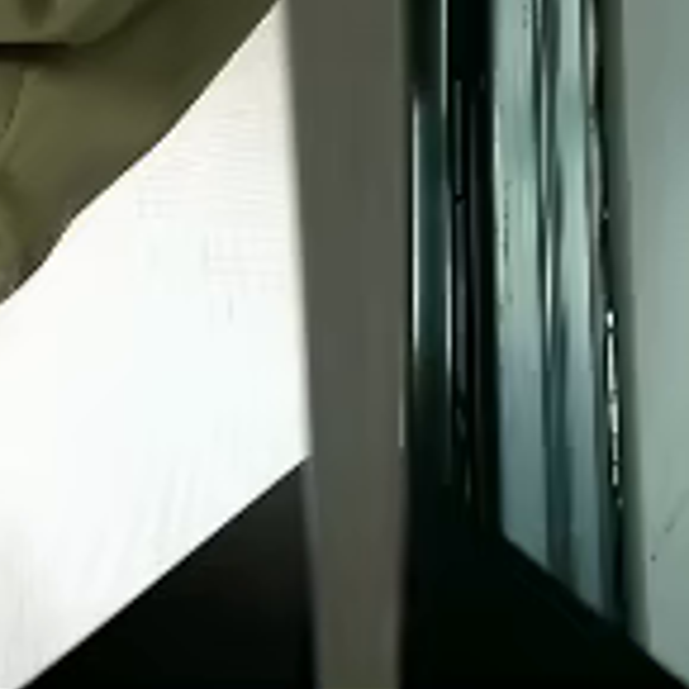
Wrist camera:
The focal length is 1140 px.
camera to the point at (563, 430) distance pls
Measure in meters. 0.351m
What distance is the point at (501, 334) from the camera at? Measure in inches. 13.8in
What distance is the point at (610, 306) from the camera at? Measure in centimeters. 35.5cm
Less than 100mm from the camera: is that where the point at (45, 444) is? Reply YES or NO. NO
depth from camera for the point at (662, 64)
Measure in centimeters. 36.0cm
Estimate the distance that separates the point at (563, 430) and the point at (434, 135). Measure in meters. 0.098m
